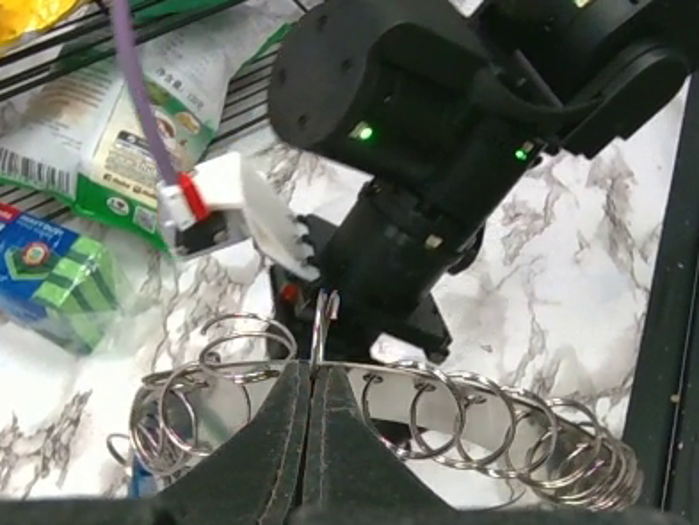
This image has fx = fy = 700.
Q1. Between point <102, 397> and point <281, 454>, what's closest to the camera?
A1. The closer one is point <281, 454>.

Q2. Between point <532, 88> and point <2, 346>, what's closest to the camera?
A2. The closer one is point <532, 88>.

Q3. Between point <578, 148> and point <8, 56>, what's closest to the camera?
A3. The closer one is point <578, 148>.

Q4. Please report the distance between the lens and point <278, 500>.
A4. Approximately 0.077 m.

